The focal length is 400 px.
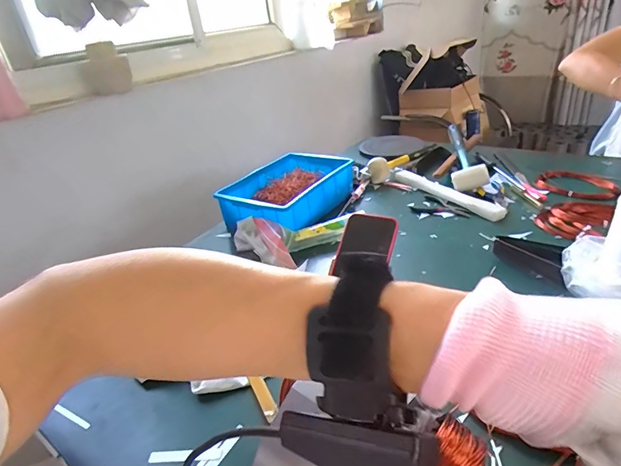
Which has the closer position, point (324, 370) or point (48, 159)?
point (324, 370)

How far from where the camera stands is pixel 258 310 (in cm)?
18.7

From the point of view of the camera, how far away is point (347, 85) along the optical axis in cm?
177.3

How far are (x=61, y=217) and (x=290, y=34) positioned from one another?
106.2cm

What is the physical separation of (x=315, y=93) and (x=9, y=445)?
160.8 centimetres

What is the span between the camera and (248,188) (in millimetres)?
934

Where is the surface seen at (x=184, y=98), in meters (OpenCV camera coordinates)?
(-0.316, -0.336, 1.010)

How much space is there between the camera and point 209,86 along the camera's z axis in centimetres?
106.2

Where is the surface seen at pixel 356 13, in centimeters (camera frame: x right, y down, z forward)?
(20.3, -95.7, 176.3)

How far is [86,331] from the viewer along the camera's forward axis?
199 millimetres

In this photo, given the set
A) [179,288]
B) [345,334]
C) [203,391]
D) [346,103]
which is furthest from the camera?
[346,103]

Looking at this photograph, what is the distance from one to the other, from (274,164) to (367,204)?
0.254 metres

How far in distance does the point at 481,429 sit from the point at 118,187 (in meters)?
1.046

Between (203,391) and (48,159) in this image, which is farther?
(48,159)

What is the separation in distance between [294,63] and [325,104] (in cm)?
27.6

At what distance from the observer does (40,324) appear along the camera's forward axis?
20.0 centimetres

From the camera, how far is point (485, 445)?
40.6cm

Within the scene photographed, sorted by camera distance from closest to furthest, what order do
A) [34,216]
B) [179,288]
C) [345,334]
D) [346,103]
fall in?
1. [345,334]
2. [179,288]
3. [34,216]
4. [346,103]

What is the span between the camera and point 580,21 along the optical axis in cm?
228.4

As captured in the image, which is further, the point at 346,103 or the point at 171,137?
the point at 346,103

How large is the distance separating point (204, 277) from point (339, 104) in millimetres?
1703

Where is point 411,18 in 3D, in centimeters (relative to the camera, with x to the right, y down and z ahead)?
(48.8, -104.2, 196.0)

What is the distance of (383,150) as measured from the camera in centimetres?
123.8
